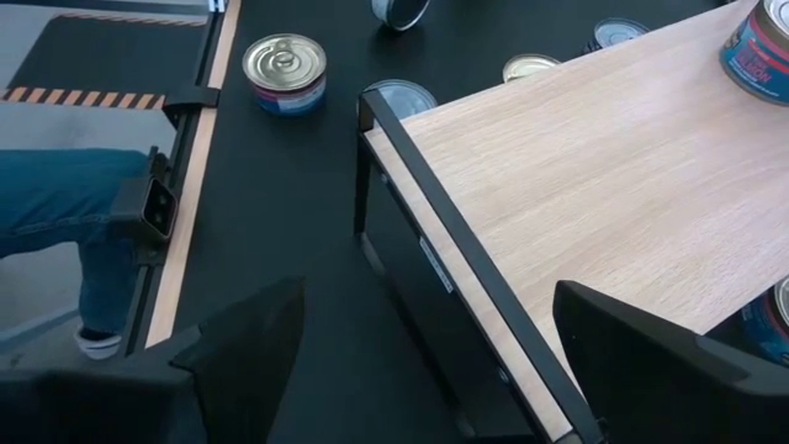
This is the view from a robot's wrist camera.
To center the gripper on the blue-and-red-labelled tin at pixel (284, 57), go left or right?
Answer:
left
Alignment to the blue-labelled tin at pixel (766, 313), two components please: lateral and vertical. Report lengths in centimeters. Leave out the unit. Use signs: + is right and down.
Answer:
[+31.3, +13.9]
To aim straight at the blue-and-red-labelled tin at pixel (284, 57), how far up or down in the gripper's frame should the gripper travel, in centimeters? Leave out the unit. Use signs: + is down.
Answer:
-7.4
Given the gripper's current pointing direction, how far ahead of the fingertips is the blue-and-red-labelled tin at pixel (284, 57), in centimeters? Leave out the unit.
Answer:
36.8
How far away along the pointing direction is the blue-labelled tin at pixel (766, 313) from the gripper fingertips, in centimeters? Leave out the unit.
Answer:
20.2
